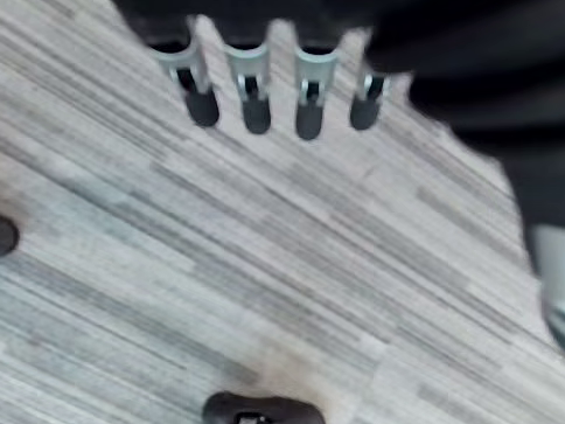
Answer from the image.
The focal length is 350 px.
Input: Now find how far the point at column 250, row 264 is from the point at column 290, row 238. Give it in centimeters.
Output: 8.2
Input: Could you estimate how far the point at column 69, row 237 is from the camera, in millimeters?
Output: 582
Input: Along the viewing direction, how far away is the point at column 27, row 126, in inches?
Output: 23.1
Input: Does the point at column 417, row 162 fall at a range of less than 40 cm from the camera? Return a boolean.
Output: False
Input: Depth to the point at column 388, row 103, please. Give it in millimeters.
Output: 691
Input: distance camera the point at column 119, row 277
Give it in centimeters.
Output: 58.7
